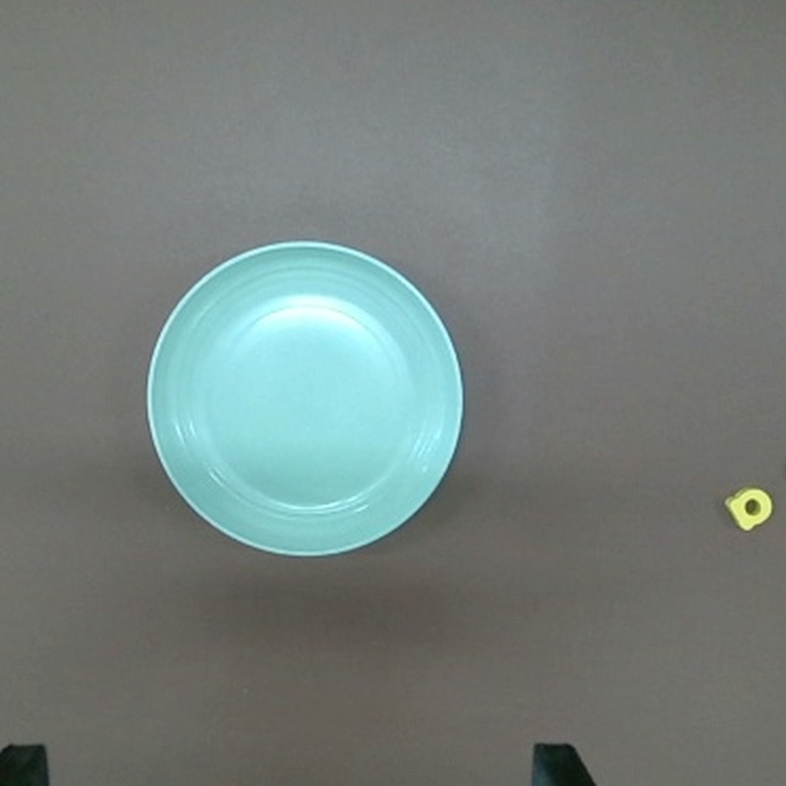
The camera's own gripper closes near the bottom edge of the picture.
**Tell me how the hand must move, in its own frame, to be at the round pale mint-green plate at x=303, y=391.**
left by 1.7 cm, up by 6.9 cm, forward by 37.5 cm

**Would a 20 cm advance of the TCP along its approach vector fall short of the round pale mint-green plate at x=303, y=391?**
yes

